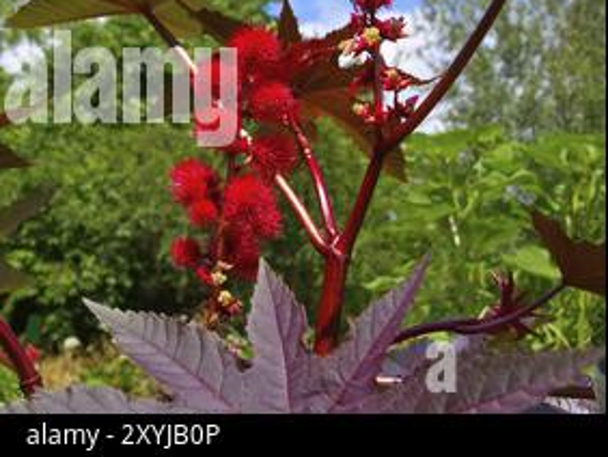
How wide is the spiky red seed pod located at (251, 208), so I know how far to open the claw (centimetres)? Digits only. 2.7
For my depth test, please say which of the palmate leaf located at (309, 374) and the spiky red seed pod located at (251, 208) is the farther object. spiky red seed pod
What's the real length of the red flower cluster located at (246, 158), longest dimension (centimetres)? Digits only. 13.8
